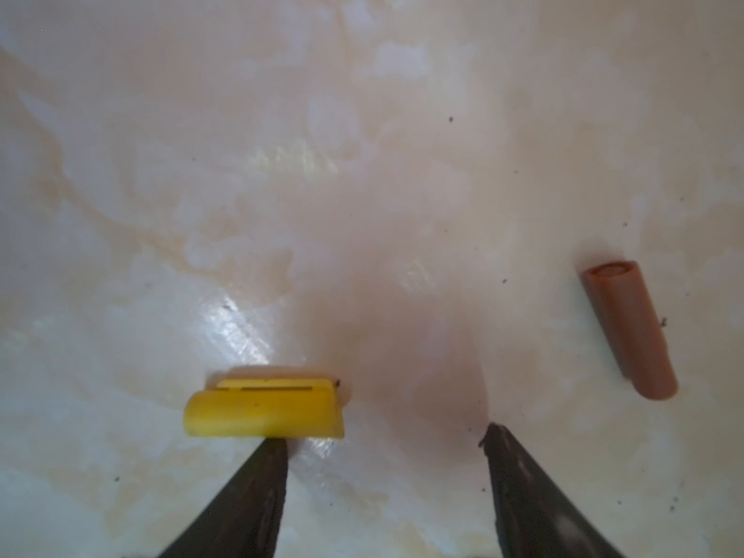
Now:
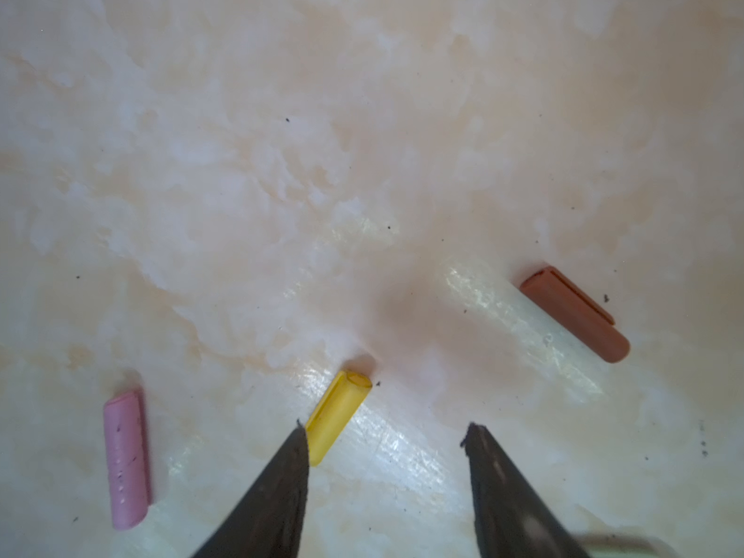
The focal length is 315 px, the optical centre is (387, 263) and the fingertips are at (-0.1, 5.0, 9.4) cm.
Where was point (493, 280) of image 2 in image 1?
[555, 255]
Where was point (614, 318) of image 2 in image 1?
[668, 348]
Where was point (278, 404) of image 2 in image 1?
[186, 324]
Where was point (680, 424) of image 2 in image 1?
[665, 476]
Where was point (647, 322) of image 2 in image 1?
[693, 363]
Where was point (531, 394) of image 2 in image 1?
[539, 405]
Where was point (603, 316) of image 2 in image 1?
[662, 342]
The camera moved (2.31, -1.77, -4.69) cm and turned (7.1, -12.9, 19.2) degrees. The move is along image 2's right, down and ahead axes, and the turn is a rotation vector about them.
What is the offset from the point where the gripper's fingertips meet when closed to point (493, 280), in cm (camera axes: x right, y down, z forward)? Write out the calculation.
Match in image 1: (555, 255)
Lens distortion: small
Corrected for the turn = (555, 255) rotated by (-7.1, 12.9, -19.2) degrees = (650, 219)
Parallax in x = 650 - 493 = 157 px
Pixels from centre = 650 - 387 = 263 px
Depth = (focal length * move right - pixels from centre * move ahead) / parallax = (315 * 2.31 - 263 * (-4.69)) / 157 = (727.65 - (-1233.47)) / 157 = 1961.12 / 157 = 12.5 cm
Right of the camera = (x - centre x) * depth / focal length = (493 - 387) * 12.5 / 315 = 4.2 cm
Down from the camera = (y - centre y) * depth / focal length = (280 - 263) * 12.5 / 315 = 0.7 cm
Offset = (right, down, depth) - fingertips = (4.2, 0.7, 12.5) - (-0.1, 5.0, 9.4) = (4.3, -4.3, 3.1) cm
If I closed now, would that point be between the fingertips? no
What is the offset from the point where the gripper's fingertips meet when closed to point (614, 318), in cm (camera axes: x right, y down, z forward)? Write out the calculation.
Match in image 1: (668, 348)
Lens distortion: small
Corrected for the turn = (668, 348) rotated by (-7.1, 12.9, -19.2) degrees = (868, 277)
Parallax in x = 868 - 614 = 254 px
Pixels from centre = 868 - 387 = 481 px
Depth = (focal length * move right - pixels from centre * move ahead) / parallax = (315 * 2.31 - 481 * (-4.69)) / 254 = (727.65 - (-2255.89)) / 254 = 2983.54 / 254 = 11.7 cm
Right of the camera ≈ 8.4 cm
Down from the camera ≈ 1.9 cm
Offset = (right, down, depth) - fingertips = (8.4, 1.9, 11.7) - (-0.1, 5.0, 9.4) = (8.5, -3.1, 2.3) cm
If I closed now, would that point be between the fingertips? no
